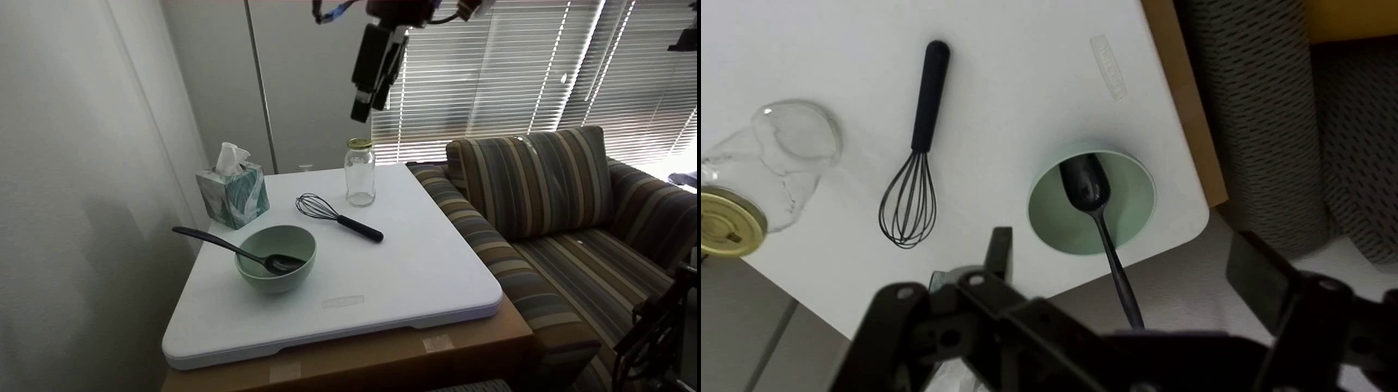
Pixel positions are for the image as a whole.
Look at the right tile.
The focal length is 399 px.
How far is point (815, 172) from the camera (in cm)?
46.4
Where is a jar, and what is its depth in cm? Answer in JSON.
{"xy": [771, 175], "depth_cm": 33.8}
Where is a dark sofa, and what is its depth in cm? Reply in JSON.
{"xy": [1256, 119], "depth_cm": 55.9}
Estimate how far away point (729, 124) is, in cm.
44.3
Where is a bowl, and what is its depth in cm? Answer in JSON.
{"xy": [1058, 220], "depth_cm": 50.9}
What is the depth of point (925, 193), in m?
0.509
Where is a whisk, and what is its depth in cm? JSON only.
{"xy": [924, 130], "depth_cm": 44.2}
